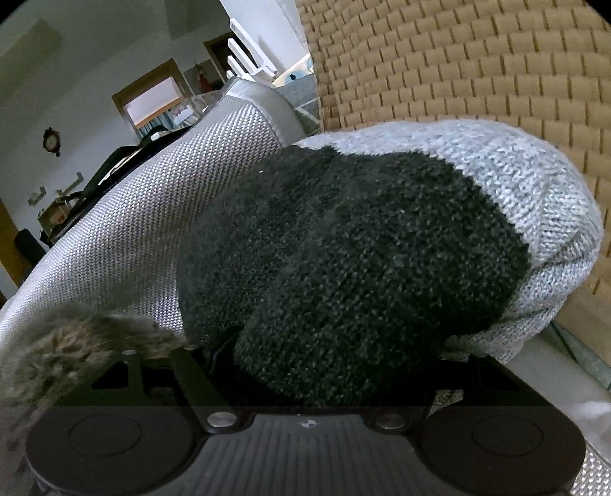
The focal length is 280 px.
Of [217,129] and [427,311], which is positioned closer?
[427,311]

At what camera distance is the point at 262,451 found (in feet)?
0.16

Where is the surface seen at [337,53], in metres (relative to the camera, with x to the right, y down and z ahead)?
(0.025, -0.166, 0.180)

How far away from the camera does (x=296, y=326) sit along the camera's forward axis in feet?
0.29

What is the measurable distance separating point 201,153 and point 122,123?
117.31 inches

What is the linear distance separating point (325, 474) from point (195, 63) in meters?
3.19

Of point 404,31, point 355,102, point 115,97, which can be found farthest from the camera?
point 115,97

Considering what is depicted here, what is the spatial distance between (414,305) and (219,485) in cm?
6.7

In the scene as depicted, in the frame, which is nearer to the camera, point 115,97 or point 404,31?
point 404,31

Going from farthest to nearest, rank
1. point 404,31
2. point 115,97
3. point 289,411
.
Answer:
point 115,97 → point 404,31 → point 289,411

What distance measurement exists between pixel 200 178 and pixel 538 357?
276 millimetres

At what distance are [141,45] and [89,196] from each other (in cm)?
284.3

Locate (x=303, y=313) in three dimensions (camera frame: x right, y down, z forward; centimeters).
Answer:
(0.0, 1.4, 8.8)

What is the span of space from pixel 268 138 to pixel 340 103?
6.9 cm

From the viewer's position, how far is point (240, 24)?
34.5 cm

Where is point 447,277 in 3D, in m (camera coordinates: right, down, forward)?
(0.040, 0.003, 0.075)

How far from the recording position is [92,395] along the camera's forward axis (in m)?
0.06

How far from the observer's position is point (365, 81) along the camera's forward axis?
171 mm

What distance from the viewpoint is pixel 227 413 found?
60 millimetres

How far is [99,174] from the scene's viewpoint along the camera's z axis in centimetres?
38.6

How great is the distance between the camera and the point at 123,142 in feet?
7.67

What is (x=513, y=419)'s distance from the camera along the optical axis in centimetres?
5.0
